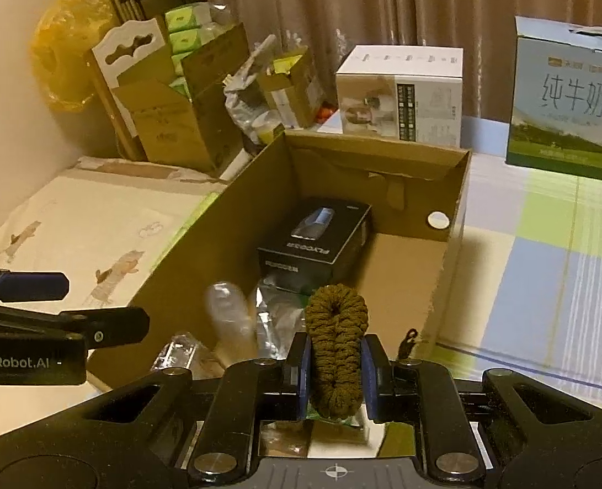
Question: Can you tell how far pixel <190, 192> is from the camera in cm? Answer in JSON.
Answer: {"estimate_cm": 115.7}

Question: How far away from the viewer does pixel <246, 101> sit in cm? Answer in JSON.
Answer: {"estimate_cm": 115.9}

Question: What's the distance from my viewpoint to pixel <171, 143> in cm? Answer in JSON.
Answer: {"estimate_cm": 122.7}

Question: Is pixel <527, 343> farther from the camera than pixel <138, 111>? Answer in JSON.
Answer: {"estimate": false}

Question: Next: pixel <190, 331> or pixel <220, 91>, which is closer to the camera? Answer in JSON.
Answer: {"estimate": "pixel <190, 331>"}

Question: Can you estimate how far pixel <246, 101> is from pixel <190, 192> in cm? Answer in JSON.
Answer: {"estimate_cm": 31.2}

